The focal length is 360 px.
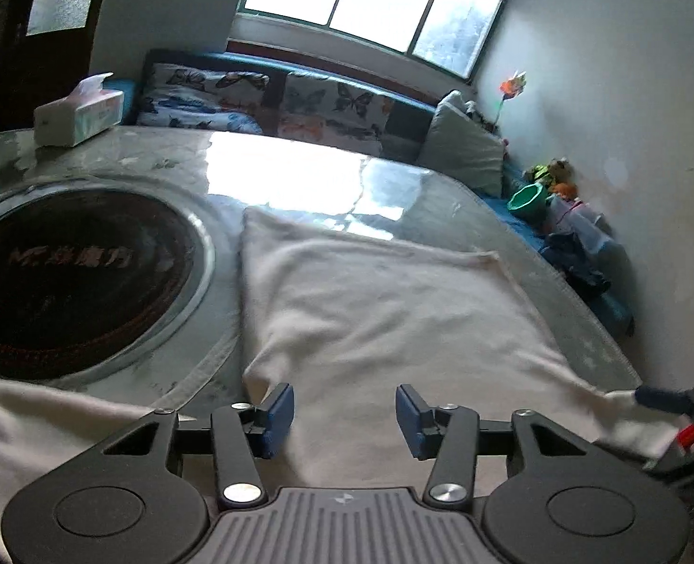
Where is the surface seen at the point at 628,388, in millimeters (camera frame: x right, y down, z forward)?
(329, 116, 298)

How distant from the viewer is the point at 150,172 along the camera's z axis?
322mm

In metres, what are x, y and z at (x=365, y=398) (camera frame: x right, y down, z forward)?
(0.010, 0.062, 0.183)

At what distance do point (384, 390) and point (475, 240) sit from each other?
31.4 centimetres

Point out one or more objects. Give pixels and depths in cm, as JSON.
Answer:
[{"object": "cream long-sleeved garment", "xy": [382, 305], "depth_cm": 25.2}, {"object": "dark round inset", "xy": [63, 277], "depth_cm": 18.1}, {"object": "tissue box", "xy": [77, 110], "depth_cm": 29.6}]

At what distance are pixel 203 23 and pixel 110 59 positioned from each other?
520mm

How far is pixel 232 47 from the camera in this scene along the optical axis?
1.669 m

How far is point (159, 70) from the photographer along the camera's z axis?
128.0cm

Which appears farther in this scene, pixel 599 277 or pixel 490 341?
pixel 599 277

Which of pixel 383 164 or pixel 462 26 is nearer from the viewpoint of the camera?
pixel 383 164

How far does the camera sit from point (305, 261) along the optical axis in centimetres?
26.5

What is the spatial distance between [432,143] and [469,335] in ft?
6.383

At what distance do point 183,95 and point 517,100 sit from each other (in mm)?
2250

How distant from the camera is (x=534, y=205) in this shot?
1732 mm

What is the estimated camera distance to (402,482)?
0.147 metres

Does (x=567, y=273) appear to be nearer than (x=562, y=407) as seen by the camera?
No

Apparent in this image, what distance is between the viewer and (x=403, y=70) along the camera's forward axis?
7.678ft

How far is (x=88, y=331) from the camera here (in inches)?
6.28
